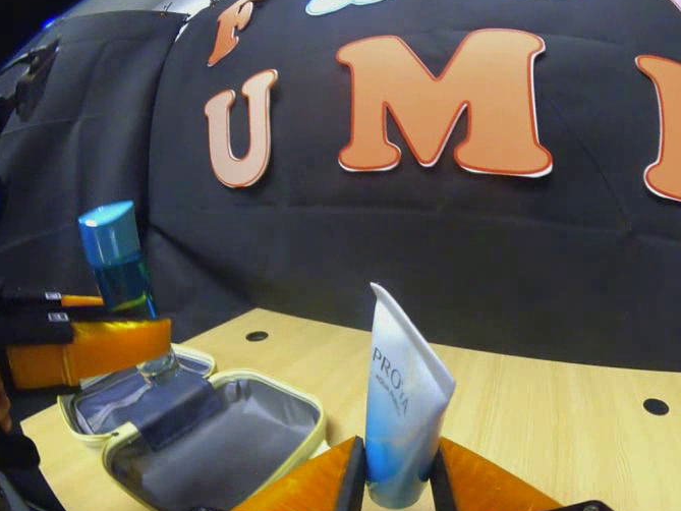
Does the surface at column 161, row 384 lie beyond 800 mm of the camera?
no
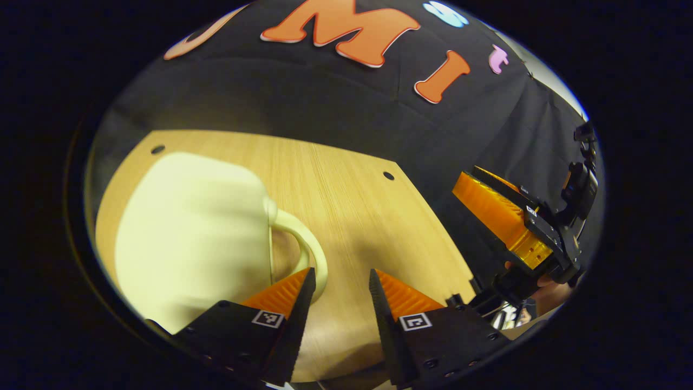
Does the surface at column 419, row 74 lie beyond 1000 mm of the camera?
no
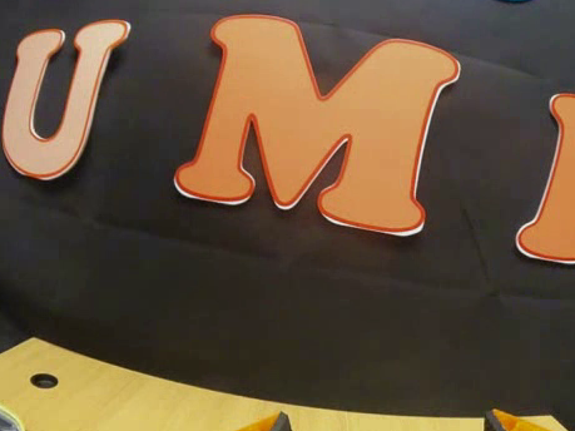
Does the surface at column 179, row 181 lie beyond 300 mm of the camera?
yes
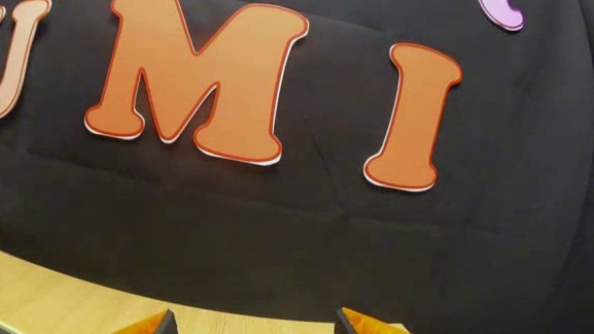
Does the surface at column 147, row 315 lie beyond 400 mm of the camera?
yes
